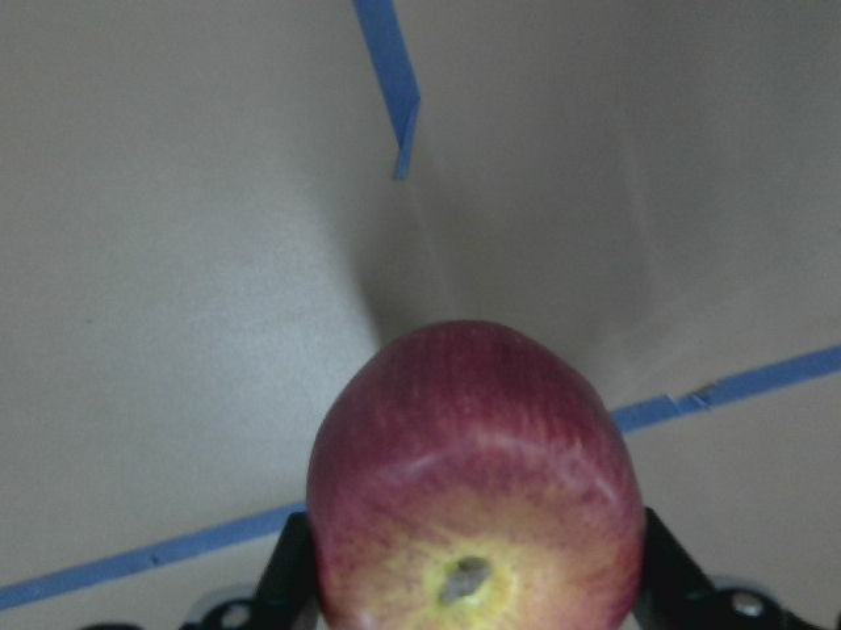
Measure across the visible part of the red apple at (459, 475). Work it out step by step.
Physical span ≈ 6.9 cm
Edge pixels: (308, 475), (634, 475)
Span in pixels = 634 − 308 = 326 px
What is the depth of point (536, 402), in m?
0.124
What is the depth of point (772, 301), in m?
0.188
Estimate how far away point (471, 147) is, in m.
0.173
